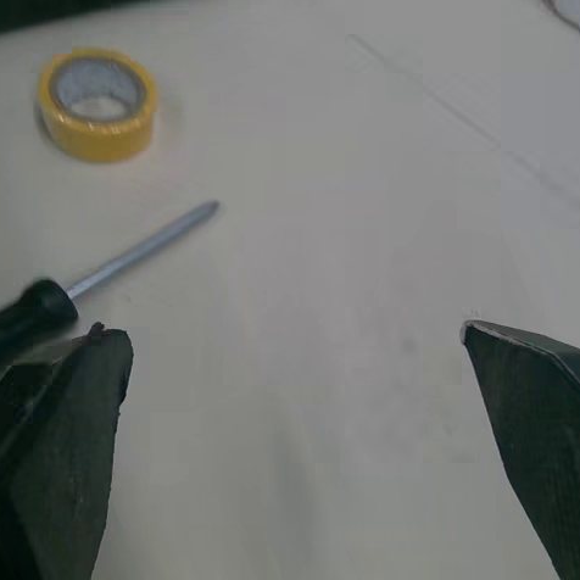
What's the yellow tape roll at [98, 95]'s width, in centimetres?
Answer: about 4.4 centimetres
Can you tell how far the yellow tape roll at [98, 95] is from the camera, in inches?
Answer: about 8.0 inches
